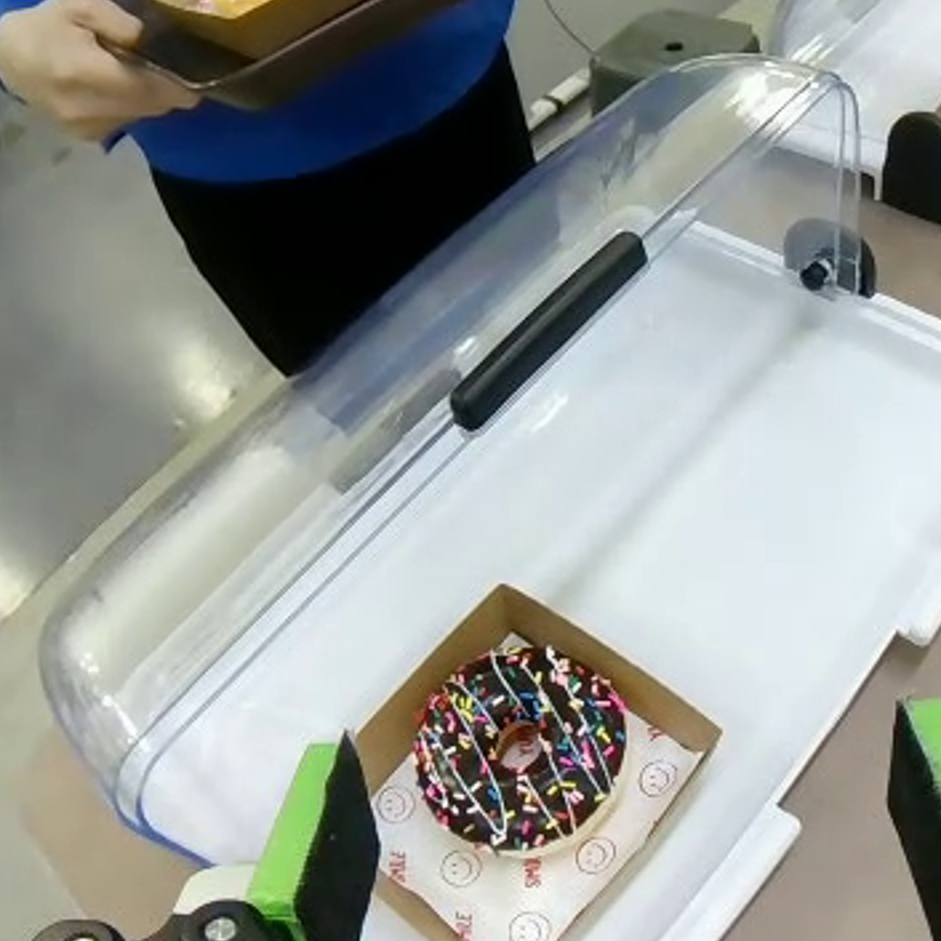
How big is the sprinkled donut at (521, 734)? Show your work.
Physical size ~ 9.0 cm
Edges: (468, 841), (568, 659)
Size in the image = sqrt((568 - 468)**2 + (841 - 659)**2) = 208 px
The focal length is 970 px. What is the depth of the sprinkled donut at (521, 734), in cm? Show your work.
Distance from the camera = focal length * physical size / size in the image = 970 * 9.0 / 208 = 42.0 cm
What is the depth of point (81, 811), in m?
0.441
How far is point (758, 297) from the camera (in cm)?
57.3
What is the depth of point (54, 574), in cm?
168.6
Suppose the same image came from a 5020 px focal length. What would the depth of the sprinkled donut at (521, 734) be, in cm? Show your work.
Distance from the camera = focal length * physical size / size in the image = 5020 * 9.0 / 208 = 217.2 cm
